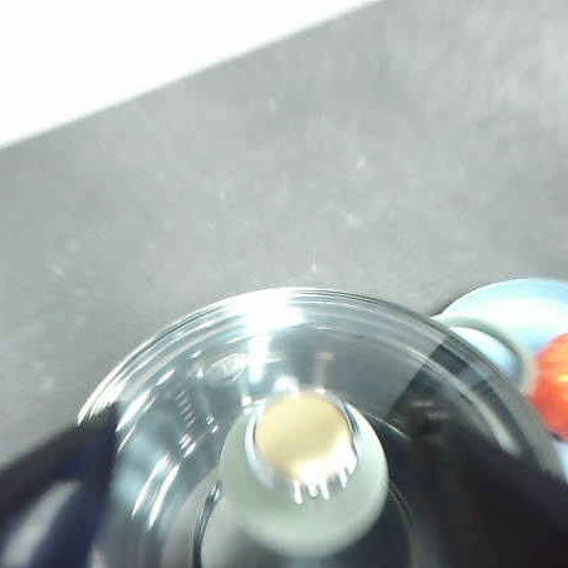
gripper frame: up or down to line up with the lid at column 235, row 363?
Shift down.
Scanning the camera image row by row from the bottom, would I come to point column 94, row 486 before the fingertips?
Yes.
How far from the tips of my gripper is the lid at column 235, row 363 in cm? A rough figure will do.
22 cm in a straight line.
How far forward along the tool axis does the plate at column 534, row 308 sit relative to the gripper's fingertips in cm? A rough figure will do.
35 cm in the pointing direction.
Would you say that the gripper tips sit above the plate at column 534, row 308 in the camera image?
No.
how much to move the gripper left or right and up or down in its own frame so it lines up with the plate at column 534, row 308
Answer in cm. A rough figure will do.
It's 24 cm right and 11 cm down.
